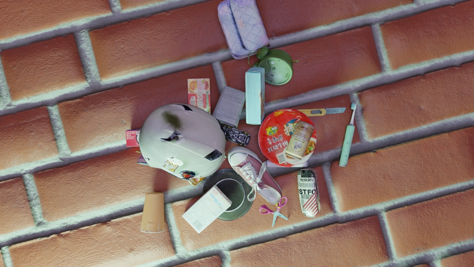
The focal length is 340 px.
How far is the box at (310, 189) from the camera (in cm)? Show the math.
Opposite edges: (306, 168), (311, 217)
Physical span ~ 16.8 cm
Span in the image = sqrt((311 - 306)**2 + (217 - 168)**2) = 49 px
Depth = focal length * physical span / span in the image = 340 * 16.8 / 49 = 116.6 cm
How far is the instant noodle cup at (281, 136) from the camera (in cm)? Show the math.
Opposite edges: (258, 137), (316, 137)
Physical span ~ 19.8 cm
Span in the image = 316 - 258 = 58 px
Depth = focal length * physical span / span in the image = 340 * 19.8 / 58 = 116.1 cm
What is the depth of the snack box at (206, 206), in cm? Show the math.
Opposite edges: (190, 225), (224, 193)
Physical span ~ 15.4 cm
Span in the image = sqrt((224 - 190)**2 + (225 - 193)**2) = 47 px
Depth = focal length * physical span / span in the image = 340 * 15.4 / 47 = 111.4 cm
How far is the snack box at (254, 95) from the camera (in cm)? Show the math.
Opposite edges: (254, 67), (254, 124)
Physical span ~ 18.7 cm
Span in the image = 124 - 67 = 57 px
Depth = focal length * physical span / span in the image = 340 * 18.7 / 57 = 111.5 cm
